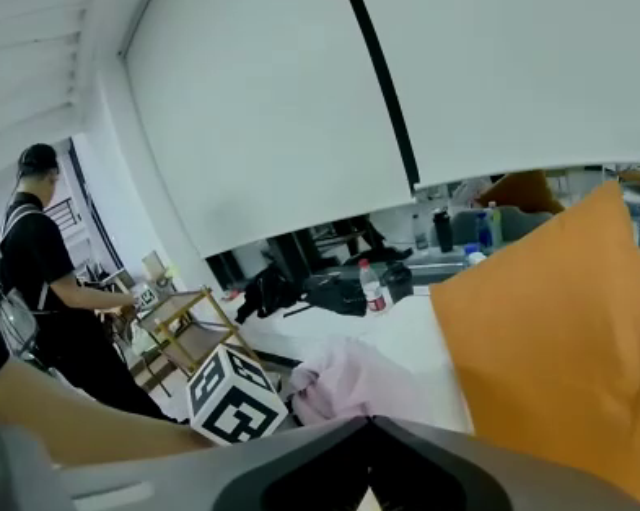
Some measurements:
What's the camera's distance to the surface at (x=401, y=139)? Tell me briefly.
The depth is 71.3 centimeters.
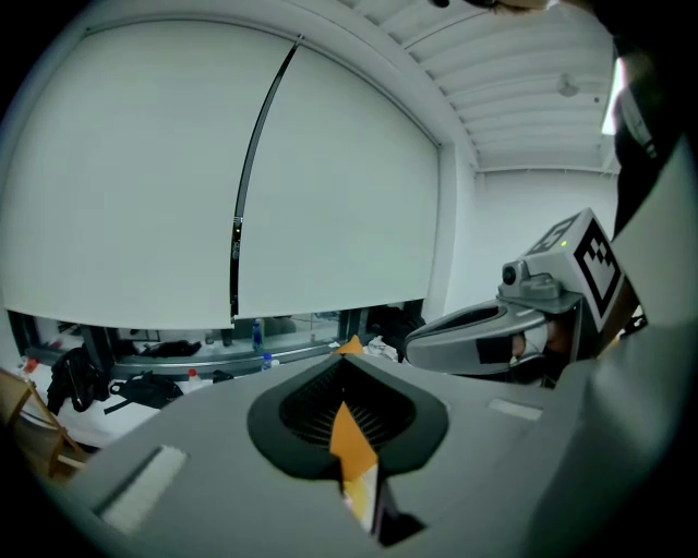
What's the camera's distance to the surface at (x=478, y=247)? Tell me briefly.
The depth is 178.5 centimeters.
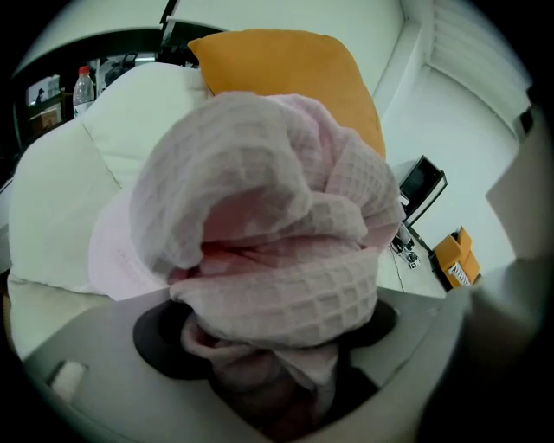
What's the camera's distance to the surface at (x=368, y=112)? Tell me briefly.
The depth is 20.8 centimeters.
